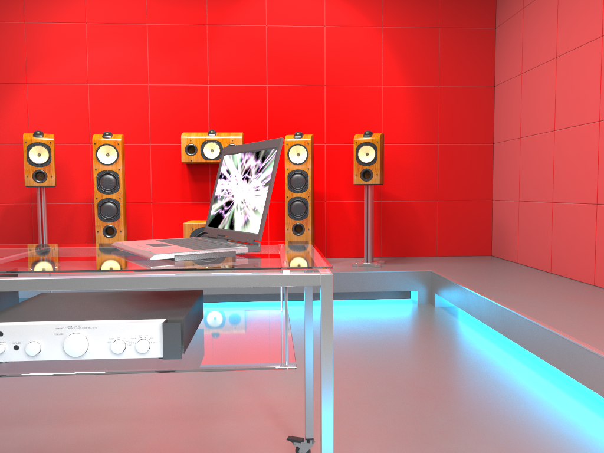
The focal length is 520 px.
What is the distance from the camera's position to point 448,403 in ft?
6.79

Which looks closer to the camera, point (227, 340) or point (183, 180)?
point (227, 340)

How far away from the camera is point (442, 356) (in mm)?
2656

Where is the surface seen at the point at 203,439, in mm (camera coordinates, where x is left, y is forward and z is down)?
(335, 1786, 726)

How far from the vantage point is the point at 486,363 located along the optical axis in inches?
100

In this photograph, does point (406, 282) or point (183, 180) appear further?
point (183, 180)

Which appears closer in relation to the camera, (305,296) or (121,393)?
(305,296)

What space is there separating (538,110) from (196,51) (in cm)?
277

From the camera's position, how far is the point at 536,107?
3888 mm

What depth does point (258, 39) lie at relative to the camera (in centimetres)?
445

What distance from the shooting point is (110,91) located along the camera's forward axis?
4.41 metres

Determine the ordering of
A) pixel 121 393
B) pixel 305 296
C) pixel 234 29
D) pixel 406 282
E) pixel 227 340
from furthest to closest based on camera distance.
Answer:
pixel 234 29
pixel 406 282
pixel 121 393
pixel 305 296
pixel 227 340

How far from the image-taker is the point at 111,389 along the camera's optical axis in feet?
7.35

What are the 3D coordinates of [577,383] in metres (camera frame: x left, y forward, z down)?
(-1.20, 2.27, 0.68)

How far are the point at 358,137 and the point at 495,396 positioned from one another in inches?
93.5

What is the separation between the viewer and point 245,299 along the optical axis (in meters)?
4.00

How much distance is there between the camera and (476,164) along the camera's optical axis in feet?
15.2

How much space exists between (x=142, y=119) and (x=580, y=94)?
3.32m

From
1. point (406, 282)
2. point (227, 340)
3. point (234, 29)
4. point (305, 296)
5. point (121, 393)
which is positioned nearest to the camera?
point (227, 340)

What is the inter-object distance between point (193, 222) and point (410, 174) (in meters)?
1.95

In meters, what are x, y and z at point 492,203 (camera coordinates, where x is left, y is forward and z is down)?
(-1.70, 4.67, -0.21)

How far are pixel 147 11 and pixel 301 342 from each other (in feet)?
10.3

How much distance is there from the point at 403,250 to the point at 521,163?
3.99 feet
